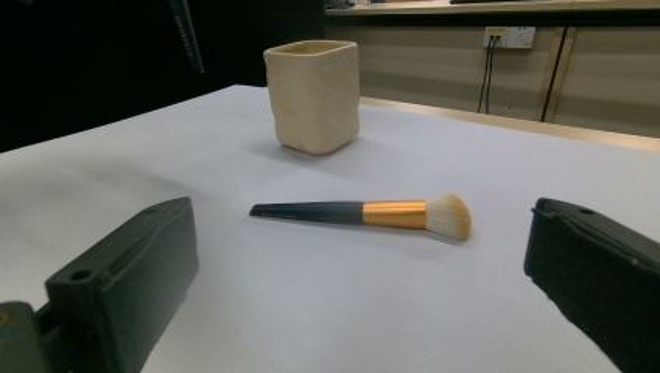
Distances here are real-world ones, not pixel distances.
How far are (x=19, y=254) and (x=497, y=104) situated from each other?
1537 mm

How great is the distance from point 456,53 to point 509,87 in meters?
0.26

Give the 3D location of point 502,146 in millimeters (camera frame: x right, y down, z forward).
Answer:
(188, -42, 366)

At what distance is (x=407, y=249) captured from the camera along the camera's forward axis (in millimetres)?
237

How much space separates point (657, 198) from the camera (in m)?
0.27

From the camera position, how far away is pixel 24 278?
0.24m

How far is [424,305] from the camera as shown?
0.20 m

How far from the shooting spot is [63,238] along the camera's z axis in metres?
0.28

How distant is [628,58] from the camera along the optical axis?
1123 mm

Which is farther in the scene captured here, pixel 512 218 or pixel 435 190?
pixel 435 190

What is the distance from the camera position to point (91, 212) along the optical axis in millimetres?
308

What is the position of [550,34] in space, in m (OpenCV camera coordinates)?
(0.797, -0.545, 1.210)

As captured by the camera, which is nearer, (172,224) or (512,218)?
(172,224)

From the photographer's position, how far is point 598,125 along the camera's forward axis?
1.25 metres

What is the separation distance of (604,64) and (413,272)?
1.39 metres

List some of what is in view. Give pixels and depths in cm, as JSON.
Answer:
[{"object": "cup", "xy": [313, 95], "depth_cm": 33.4}]

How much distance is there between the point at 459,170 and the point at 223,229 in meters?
0.23

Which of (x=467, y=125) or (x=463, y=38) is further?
(x=463, y=38)
